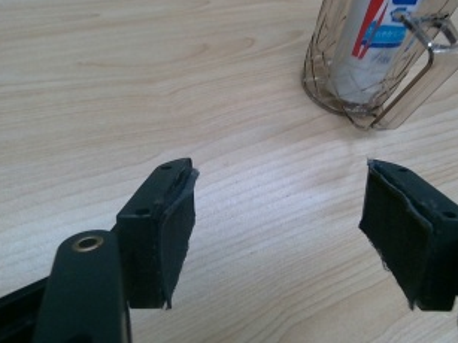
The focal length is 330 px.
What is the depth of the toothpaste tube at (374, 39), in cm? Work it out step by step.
True span ≈ 3.5 cm
Opposite edges: (344, 26), (398, 50)
Span in the image = √((398 - 344)² + (50 - 26)²) = 59 px
Distance from the camera = focal length · true span / span in the image = 330 · 3.5 / 59 = 19.6 cm
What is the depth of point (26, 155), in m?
0.188
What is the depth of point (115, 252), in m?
0.063
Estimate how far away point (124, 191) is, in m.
0.185
